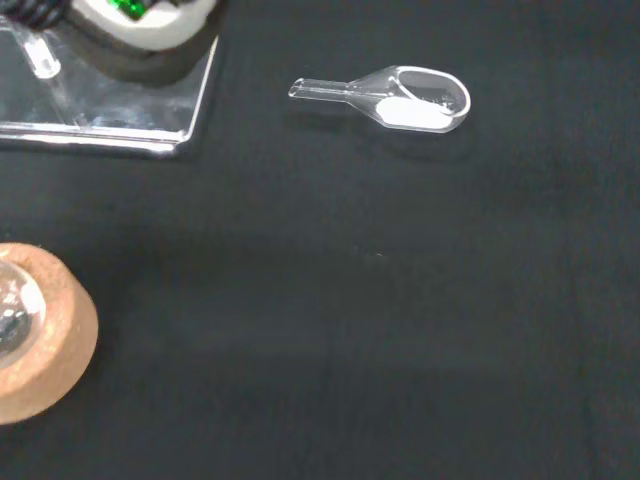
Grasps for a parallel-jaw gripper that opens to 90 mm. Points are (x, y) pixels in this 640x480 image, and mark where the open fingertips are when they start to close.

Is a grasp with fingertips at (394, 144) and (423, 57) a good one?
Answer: Yes

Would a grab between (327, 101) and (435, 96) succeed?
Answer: No

